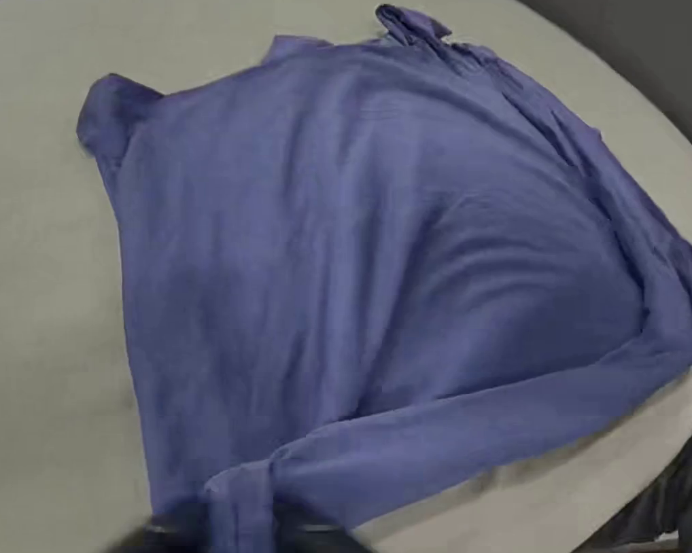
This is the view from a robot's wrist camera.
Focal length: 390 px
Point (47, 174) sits 12 in from the camera.
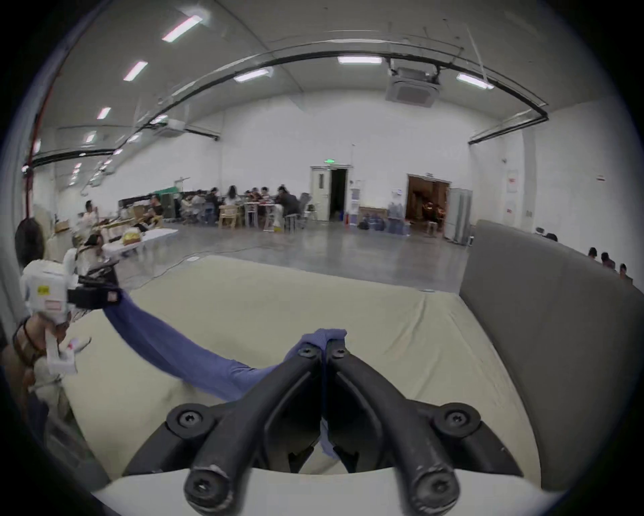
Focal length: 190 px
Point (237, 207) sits 197 in from the camera.
